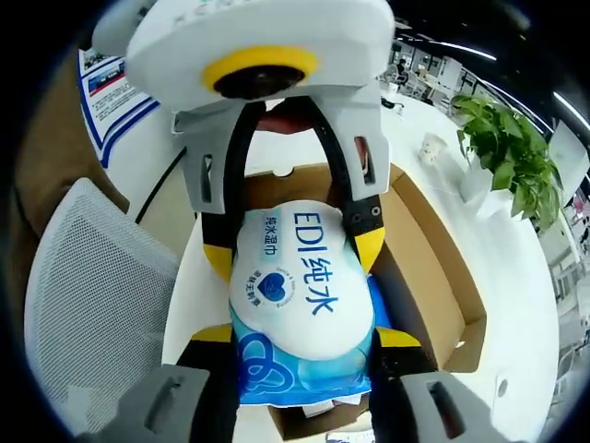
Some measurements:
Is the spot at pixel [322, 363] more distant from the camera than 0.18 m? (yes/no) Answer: No
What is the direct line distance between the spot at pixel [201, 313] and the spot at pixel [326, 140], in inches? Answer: 9.9
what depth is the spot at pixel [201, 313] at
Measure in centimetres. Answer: 22.2
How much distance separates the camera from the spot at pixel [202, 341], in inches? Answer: 2.9
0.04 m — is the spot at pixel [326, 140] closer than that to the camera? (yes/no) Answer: No
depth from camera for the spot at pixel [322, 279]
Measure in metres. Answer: 0.099
